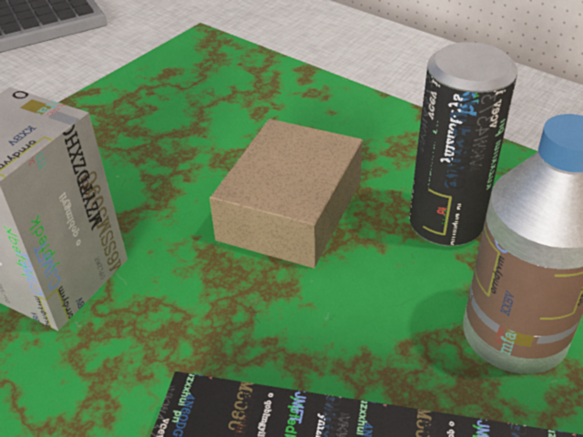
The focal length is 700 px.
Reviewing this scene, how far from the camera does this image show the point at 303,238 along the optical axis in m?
0.465

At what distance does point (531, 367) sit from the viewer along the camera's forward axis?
411 millimetres

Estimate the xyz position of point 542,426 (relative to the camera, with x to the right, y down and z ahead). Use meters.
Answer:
(0.139, 0.115, 0.390)

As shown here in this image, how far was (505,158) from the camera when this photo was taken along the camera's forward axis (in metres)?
0.565

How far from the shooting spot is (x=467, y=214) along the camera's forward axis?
46.9 cm

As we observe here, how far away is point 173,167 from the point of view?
56.7cm

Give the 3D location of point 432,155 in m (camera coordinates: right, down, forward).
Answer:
(0.089, -0.040, 0.447)

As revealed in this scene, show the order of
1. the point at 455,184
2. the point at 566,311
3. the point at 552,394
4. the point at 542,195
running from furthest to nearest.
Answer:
1. the point at 455,184
2. the point at 552,394
3. the point at 566,311
4. the point at 542,195

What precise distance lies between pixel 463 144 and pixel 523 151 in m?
0.165

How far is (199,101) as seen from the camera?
2.089ft

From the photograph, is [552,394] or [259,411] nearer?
[259,411]

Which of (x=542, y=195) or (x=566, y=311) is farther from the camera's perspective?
(x=566, y=311)

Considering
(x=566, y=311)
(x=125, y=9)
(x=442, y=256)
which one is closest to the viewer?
(x=566, y=311)

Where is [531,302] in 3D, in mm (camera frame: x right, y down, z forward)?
(128, 45, 374)

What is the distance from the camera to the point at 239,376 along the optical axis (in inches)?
16.50

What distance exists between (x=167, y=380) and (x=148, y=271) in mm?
91

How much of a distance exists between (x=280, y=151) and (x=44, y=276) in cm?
18.6

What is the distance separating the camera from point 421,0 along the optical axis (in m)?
0.828

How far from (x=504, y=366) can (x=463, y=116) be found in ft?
0.492

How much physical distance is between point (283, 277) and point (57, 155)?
6.60 inches

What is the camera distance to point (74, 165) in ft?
1.350

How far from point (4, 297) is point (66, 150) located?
12.0 centimetres

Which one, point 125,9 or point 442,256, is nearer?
point 442,256
